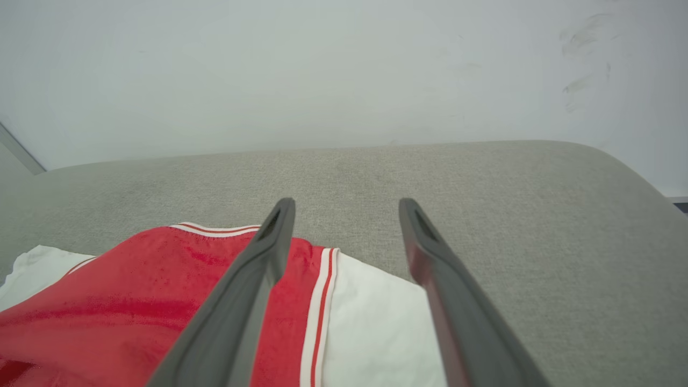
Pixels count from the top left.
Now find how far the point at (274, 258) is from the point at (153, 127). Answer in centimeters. Around 72.4 cm
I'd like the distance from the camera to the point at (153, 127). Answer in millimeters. Around 632 mm
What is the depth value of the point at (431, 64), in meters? Around 0.494 m
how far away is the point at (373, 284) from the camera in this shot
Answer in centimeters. Around 22.8 cm
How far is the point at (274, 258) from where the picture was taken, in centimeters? Around 8.5 cm
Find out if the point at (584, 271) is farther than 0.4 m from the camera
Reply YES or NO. NO
